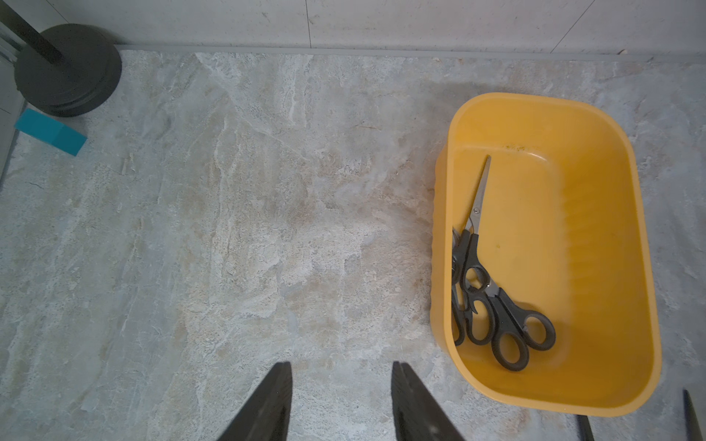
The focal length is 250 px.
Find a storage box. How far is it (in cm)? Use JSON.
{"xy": [611, 229], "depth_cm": 22.1}
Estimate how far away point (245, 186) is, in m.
0.276
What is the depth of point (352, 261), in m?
0.261
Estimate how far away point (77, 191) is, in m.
0.273
